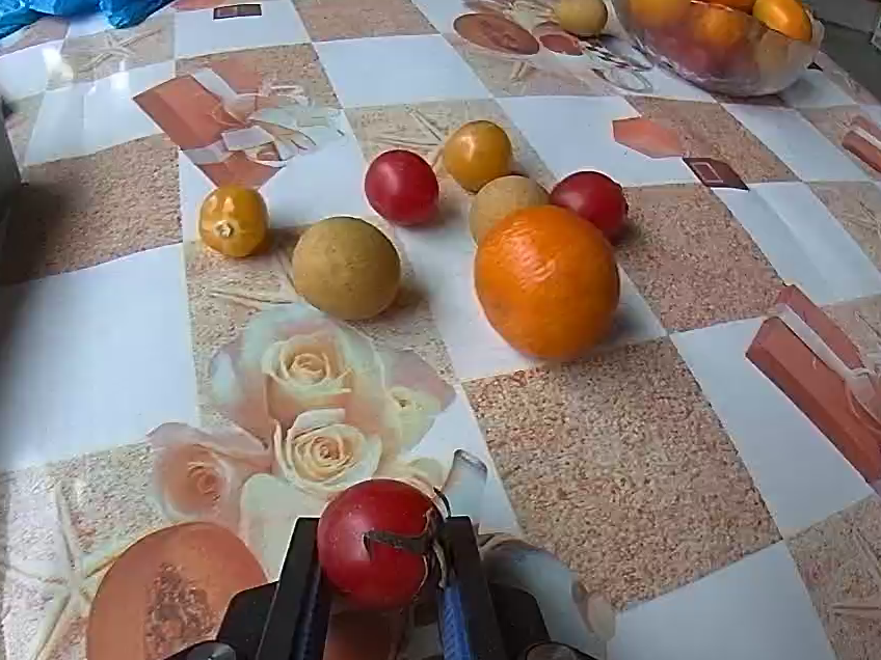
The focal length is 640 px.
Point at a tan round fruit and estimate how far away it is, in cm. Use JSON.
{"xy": [346, 266], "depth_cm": 15.2}
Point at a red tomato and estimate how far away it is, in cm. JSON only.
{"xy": [404, 190], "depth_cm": 17.9}
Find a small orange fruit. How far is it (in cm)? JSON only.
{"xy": [548, 284], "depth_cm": 14.1}
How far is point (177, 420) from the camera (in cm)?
14.5
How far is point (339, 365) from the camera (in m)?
0.158
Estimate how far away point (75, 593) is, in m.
0.119
